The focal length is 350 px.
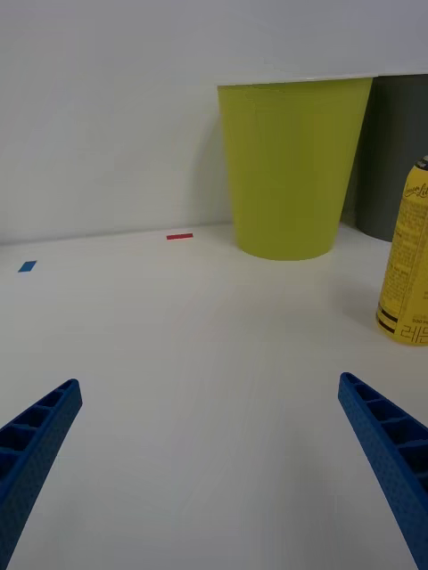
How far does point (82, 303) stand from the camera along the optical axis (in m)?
0.44

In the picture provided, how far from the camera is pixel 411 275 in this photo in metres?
0.31

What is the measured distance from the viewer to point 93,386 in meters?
0.31

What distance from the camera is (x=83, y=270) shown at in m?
0.52

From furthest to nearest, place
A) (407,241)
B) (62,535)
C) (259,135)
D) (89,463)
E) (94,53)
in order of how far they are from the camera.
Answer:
(94,53)
(259,135)
(407,241)
(89,463)
(62,535)

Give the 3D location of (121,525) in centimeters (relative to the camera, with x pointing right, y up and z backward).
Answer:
(-5.6, -14.7, -21.3)

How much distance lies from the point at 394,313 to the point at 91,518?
30.1cm

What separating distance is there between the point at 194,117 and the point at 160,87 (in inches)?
2.57

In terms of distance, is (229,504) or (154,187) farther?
(154,187)

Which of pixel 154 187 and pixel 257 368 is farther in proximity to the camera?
pixel 154 187

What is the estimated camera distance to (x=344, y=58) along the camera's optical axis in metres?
0.54

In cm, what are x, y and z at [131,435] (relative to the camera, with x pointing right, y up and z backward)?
(-6.3, -11.4, -26.8)

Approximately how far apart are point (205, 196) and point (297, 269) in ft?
0.76

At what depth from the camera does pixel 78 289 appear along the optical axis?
0.47 m

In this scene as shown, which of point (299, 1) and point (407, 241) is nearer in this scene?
point (407, 241)

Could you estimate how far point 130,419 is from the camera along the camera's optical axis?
28.2cm

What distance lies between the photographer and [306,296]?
425 mm

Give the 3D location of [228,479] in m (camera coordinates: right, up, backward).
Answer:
(0.011, -0.130, -0.235)

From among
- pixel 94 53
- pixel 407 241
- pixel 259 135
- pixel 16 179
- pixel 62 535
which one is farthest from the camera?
pixel 16 179

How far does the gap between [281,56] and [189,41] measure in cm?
14.0

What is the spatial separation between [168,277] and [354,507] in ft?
1.12

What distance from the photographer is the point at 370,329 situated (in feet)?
1.19

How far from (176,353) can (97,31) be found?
464mm
